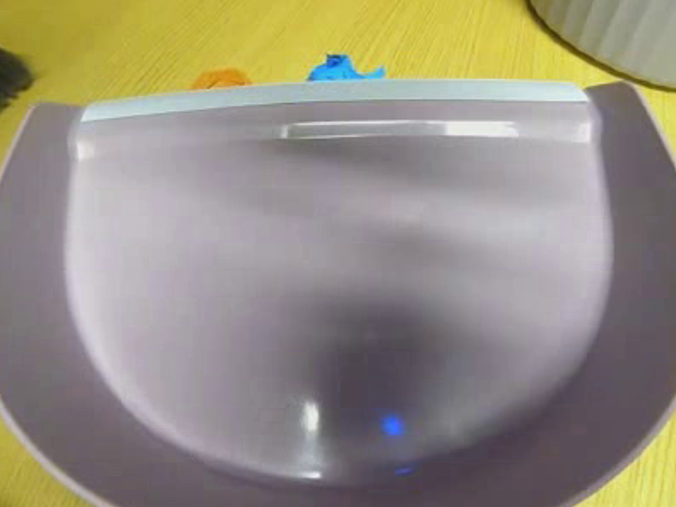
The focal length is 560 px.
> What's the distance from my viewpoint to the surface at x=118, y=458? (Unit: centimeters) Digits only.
13
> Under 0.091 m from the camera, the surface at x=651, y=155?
No
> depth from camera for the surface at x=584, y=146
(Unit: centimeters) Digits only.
17
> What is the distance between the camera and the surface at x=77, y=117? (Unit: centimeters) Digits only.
17
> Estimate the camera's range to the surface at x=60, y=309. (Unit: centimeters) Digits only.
16
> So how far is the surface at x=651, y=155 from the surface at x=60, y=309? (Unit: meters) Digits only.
0.19
